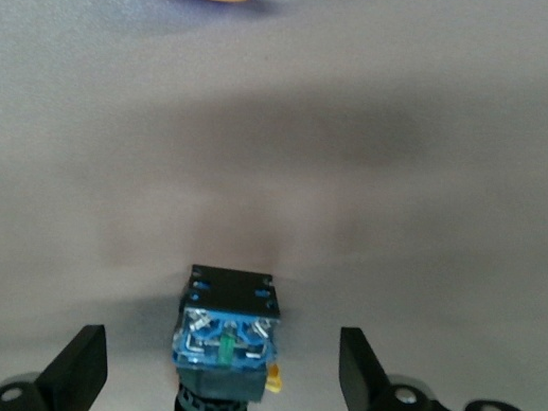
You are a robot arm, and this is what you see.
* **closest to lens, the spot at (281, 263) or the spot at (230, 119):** The spot at (230, 119)
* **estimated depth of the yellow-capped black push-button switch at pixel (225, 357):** 14.1 cm
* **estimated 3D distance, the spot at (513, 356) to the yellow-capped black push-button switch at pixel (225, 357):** 13.5 cm
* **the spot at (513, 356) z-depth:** 19.1 cm
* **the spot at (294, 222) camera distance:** 15.8 cm
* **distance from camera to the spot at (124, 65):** 13.1 cm
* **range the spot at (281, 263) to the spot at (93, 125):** 8.6 cm
